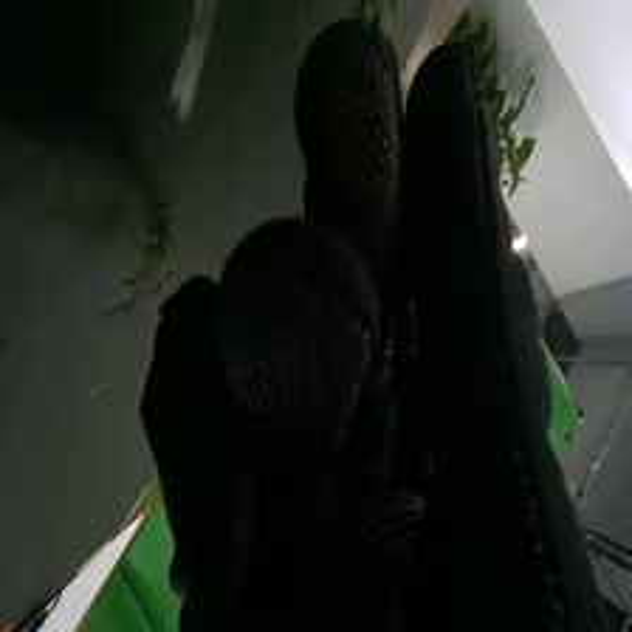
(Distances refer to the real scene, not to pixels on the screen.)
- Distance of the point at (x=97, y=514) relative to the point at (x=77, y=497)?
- approximately 0.047 m
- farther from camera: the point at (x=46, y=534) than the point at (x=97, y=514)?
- no
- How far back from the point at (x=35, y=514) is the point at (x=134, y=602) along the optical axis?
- approximately 1.159 m
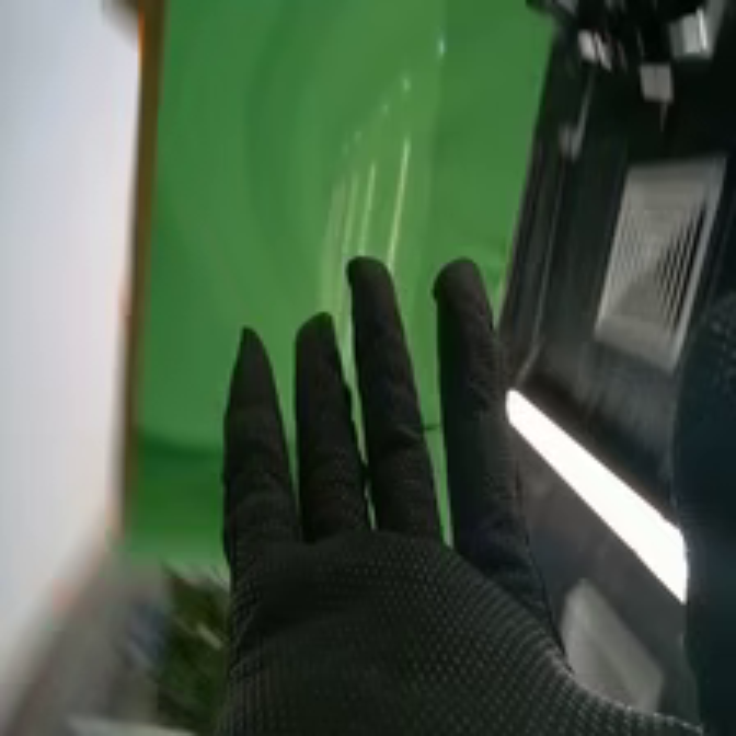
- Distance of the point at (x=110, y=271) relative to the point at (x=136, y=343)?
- approximately 0.074 m
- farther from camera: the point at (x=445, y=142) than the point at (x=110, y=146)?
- yes
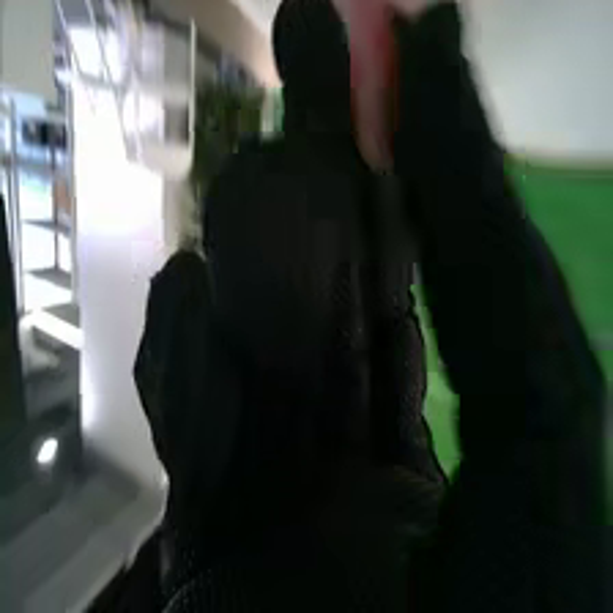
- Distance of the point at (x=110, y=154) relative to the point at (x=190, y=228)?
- approximately 0.675 m
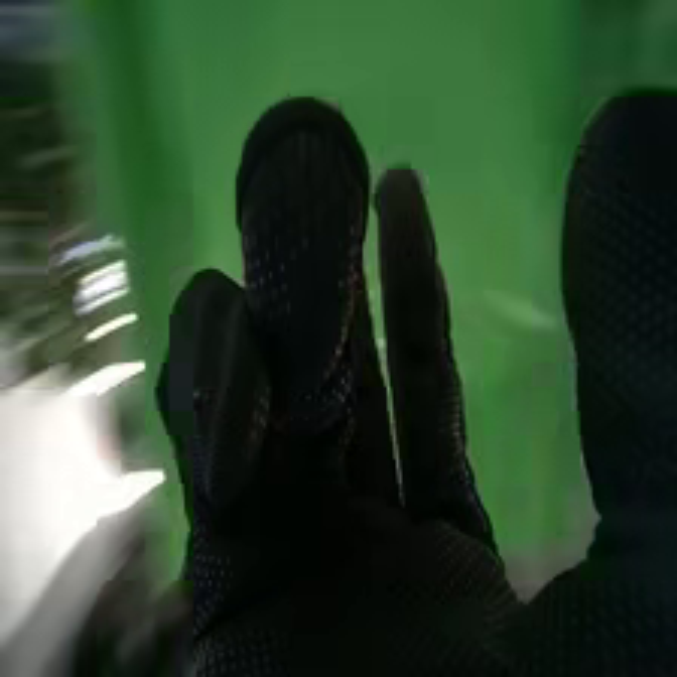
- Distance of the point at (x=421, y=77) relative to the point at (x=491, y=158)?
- approximately 0.276 m
